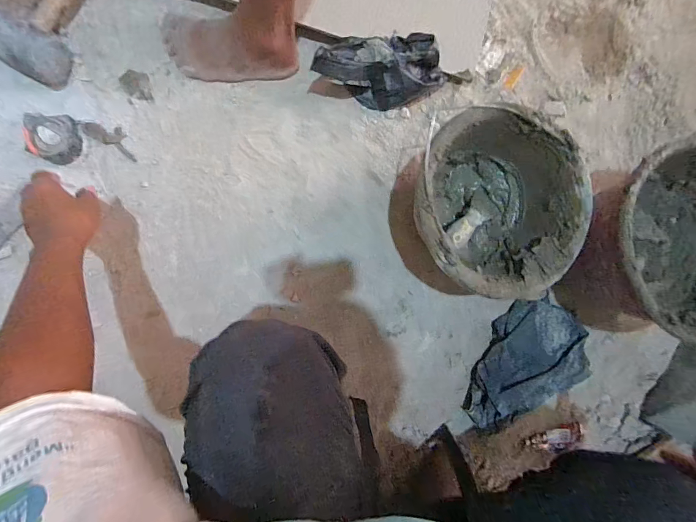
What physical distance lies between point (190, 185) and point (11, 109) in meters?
0.300

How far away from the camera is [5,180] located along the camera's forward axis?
0.580 m

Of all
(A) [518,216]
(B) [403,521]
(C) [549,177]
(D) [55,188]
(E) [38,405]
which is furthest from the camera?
(A) [518,216]

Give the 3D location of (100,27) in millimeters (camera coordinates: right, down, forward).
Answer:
(-403, -380, 581)

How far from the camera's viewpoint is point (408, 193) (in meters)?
0.633

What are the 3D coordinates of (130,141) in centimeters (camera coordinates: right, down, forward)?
(-36.1, -19.8, 59.0)

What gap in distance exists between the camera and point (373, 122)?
62.9 cm

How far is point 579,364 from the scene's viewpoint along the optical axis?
2.074ft

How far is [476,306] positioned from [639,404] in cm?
38.7

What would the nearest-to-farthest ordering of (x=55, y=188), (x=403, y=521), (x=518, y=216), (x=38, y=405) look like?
(x=38, y=405)
(x=403, y=521)
(x=55, y=188)
(x=518, y=216)

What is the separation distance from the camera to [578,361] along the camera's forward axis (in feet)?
2.073

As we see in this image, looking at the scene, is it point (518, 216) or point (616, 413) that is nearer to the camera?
point (518, 216)

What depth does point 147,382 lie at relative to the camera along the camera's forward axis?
59.3cm

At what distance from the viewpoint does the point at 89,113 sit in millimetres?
575

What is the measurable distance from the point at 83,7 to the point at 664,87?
3.409 ft

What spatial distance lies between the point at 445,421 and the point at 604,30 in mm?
795

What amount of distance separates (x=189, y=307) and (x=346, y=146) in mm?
390

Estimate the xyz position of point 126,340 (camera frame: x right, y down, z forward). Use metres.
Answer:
(-0.369, 0.132, 0.593)

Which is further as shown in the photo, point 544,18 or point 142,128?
point 544,18

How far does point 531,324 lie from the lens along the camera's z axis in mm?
628

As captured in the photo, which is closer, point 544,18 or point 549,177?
point 549,177

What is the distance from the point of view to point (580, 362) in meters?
0.633

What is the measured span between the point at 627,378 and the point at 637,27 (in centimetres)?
67.1
